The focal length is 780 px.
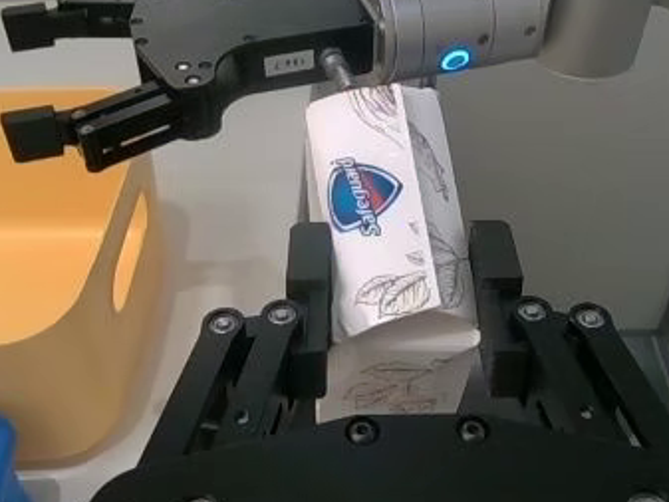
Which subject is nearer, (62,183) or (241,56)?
(241,56)

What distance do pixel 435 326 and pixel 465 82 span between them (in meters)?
0.811

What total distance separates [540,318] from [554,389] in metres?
0.019

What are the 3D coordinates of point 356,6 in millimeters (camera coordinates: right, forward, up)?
(9, 322, 103)

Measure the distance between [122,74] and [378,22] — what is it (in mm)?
489

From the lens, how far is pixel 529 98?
953 millimetres

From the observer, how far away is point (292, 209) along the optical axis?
59.1cm

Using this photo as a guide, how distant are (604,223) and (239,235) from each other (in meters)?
0.705

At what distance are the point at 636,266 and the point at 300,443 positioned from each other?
3.795ft

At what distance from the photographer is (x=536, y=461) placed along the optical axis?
4.52 inches

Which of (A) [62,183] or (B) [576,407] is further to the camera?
(A) [62,183]

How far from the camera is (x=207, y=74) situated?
28.5cm

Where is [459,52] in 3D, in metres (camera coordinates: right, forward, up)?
(0.054, 0.327, 0.085)

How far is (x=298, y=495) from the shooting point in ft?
0.369

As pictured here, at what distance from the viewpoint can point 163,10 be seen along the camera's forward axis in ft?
1.037

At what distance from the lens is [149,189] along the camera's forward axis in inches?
19.31

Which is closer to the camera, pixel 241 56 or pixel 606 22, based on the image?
pixel 241 56

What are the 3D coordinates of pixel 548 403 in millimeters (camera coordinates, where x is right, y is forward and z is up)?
(39, 144, -28)

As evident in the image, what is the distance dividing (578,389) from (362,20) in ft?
0.704

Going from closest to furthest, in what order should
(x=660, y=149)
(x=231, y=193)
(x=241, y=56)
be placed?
(x=241, y=56) < (x=231, y=193) < (x=660, y=149)

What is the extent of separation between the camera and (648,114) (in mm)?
970

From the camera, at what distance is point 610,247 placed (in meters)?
1.149

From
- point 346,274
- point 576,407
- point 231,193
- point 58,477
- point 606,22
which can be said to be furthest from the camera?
point 231,193
